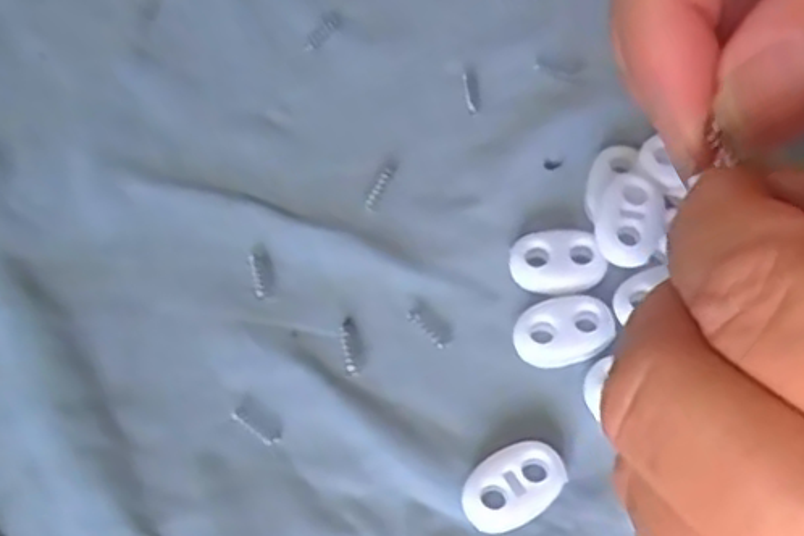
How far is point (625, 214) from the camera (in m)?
0.210
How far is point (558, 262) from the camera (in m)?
0.213
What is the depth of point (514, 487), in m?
0.193
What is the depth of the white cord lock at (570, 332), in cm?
21.0
